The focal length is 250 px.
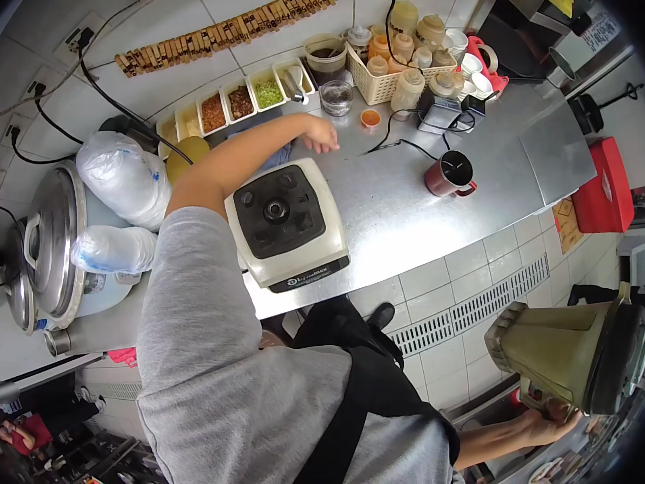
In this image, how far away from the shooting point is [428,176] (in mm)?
552

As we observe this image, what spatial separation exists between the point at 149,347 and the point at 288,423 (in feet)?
0.366

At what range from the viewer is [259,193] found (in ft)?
1.309

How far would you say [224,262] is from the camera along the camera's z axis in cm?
21.2

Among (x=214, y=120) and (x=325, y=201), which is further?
(x=214, y=120)

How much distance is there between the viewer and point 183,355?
12.5 centimetres

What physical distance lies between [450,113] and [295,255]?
465mm

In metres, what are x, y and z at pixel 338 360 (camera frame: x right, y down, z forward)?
(0.020, 0.134, 0.260)

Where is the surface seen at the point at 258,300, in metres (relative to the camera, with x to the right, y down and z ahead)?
(-0.155, 0.142, 0.578)

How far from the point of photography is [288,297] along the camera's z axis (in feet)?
1.896

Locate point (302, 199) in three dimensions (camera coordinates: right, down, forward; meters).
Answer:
(-0.033, -0.069, 0.397)

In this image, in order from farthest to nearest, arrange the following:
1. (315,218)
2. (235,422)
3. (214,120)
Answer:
(214,120) > (315,218) > (235,422)

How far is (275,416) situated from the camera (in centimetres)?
14.1

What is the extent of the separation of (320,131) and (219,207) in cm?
25.4

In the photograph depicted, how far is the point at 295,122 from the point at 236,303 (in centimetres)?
30.6

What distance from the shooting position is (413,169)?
1.860ft

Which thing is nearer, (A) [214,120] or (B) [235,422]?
(B) [235,422]

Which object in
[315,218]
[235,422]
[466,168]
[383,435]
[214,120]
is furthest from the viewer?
[214,120]

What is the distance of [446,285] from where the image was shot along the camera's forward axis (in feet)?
4.314

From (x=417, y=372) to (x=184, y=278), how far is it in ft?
5.011

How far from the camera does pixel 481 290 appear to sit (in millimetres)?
1291

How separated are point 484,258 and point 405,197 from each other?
1082 mm

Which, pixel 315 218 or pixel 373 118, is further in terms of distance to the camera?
pixel 373 118
